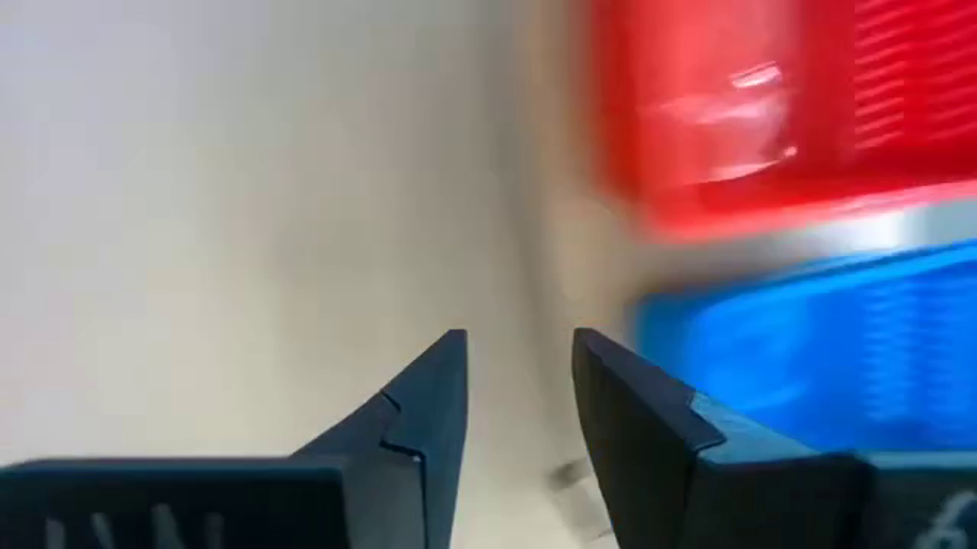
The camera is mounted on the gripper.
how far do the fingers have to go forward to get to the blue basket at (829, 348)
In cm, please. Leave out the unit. 16.5
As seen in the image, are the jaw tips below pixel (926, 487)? no
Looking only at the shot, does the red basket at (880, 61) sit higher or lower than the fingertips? higher
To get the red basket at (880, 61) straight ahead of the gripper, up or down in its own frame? up
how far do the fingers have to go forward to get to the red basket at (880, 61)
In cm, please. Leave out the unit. 17.7
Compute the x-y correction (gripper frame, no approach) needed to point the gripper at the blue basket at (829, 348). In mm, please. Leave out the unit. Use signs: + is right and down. (191, 87)
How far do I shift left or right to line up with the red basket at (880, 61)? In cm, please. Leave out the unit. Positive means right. 18.7
